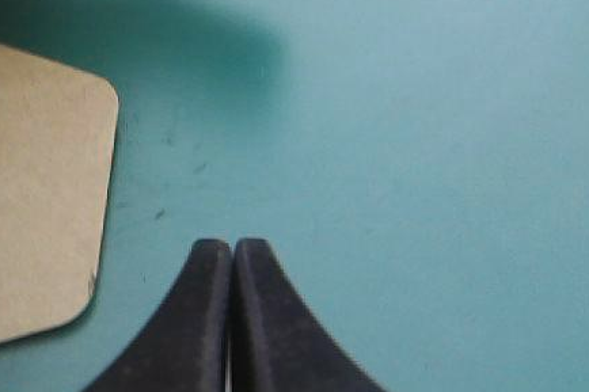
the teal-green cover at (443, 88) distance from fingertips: 27.4 centimetres
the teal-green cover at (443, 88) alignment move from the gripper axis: right 11.7 centimetres, then down 4.5 centimetres
